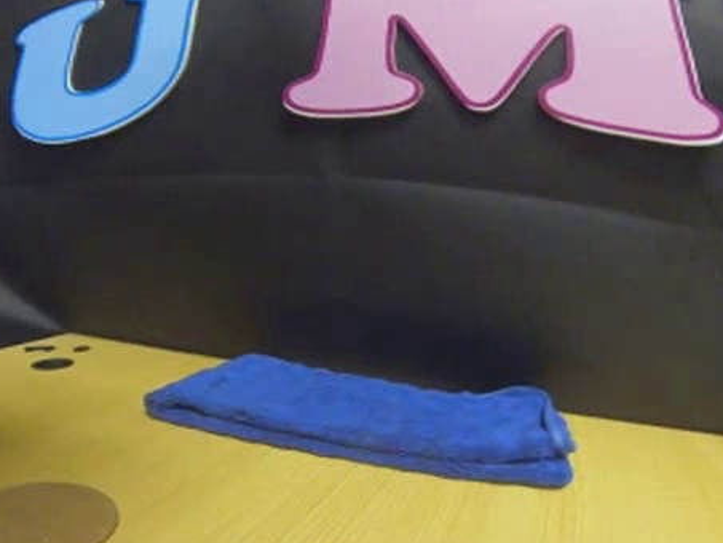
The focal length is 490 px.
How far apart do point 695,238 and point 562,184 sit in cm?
12.9

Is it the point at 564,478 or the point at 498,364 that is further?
the point at 498,364

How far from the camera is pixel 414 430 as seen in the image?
0.35 m

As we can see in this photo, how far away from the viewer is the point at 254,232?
474 millimetres

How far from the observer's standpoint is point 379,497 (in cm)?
27.0

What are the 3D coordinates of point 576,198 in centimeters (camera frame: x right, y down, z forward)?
(17.6, -8.1, 37.1)

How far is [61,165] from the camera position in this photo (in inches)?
20.66

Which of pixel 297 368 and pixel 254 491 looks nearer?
pixel 254 491

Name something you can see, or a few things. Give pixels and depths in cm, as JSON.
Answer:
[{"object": "table", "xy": [695, 526], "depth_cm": 22.2}, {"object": "folded blue towel", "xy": [367, 419], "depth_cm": 36.4}, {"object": "coaster", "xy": [40, 523], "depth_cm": 19.1}]

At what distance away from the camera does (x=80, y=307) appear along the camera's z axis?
595 mm

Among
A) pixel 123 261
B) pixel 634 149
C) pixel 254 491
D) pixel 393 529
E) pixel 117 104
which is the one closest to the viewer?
pixel 393 529

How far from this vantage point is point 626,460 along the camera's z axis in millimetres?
325

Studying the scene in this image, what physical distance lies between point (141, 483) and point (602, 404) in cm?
40.8

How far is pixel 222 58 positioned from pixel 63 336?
50.7cm

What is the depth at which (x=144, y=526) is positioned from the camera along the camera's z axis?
212mm

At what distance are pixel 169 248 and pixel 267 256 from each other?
125 mm

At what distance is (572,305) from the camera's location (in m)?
0.40

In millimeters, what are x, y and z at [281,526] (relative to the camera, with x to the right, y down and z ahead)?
(-46, 157, 230)
